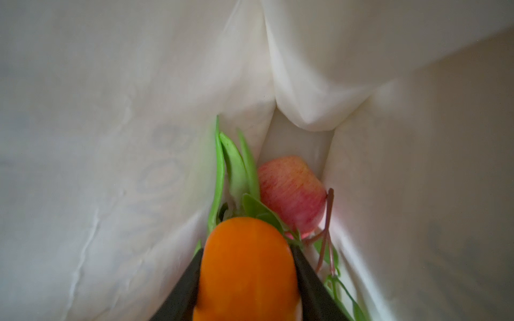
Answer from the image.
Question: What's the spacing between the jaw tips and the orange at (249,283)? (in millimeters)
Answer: 25

